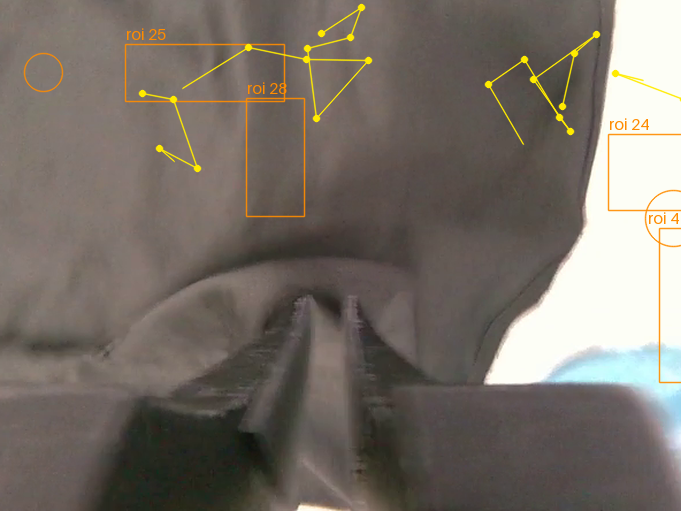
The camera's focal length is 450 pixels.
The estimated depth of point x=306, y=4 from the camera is 17.4 cm.
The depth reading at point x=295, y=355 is 13.6 cm.
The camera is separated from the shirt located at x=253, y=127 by 19.2 cm.
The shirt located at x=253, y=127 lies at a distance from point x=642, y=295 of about 23.0 cm.
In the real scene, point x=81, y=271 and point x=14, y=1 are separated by 11.1 cm, point to point.
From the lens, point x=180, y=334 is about 22.9 cm away.
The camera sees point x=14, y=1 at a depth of 16.4 cm.
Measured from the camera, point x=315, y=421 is 25.1 cm away.
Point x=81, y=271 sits 21.1 cm from the camera.
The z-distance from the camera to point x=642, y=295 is 25.3 cm.
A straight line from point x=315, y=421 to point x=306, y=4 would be 20.5 cm long.
